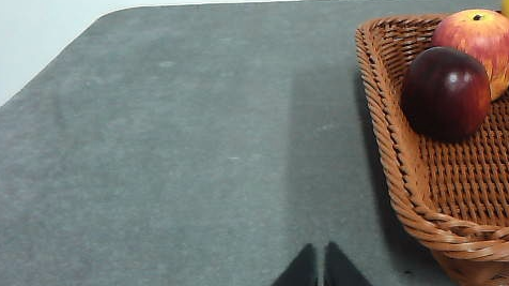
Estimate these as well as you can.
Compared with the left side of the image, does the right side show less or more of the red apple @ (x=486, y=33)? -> more
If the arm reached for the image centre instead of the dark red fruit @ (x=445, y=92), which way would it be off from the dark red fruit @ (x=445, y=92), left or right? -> left
